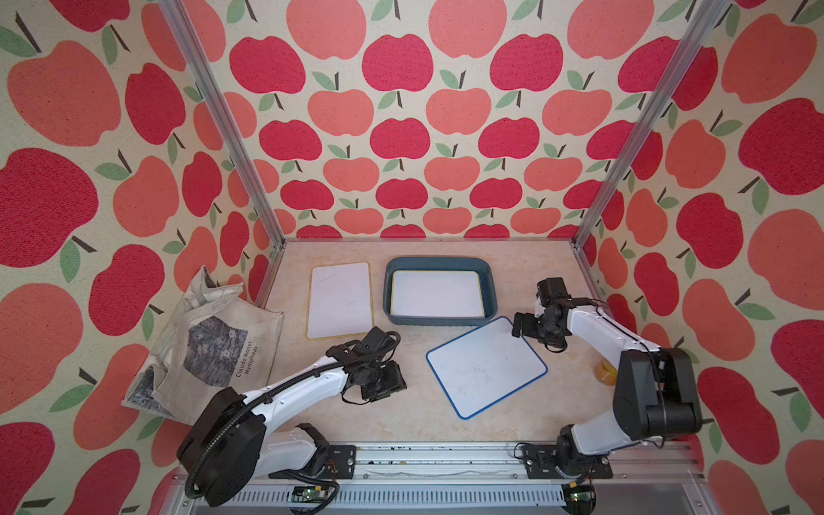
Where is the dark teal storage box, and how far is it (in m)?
(429, 292), 1.051 m
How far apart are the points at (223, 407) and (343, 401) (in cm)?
29.7
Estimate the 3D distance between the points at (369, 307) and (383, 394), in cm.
34.6
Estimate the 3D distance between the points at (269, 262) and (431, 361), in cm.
75.0
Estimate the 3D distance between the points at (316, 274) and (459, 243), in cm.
55.1
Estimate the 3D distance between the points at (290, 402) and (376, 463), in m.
0.402
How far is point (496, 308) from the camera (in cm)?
95.5
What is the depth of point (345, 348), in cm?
63.8
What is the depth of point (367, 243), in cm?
123.5
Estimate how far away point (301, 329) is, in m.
0.990
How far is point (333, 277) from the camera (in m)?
1.117
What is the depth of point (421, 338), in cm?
97.0
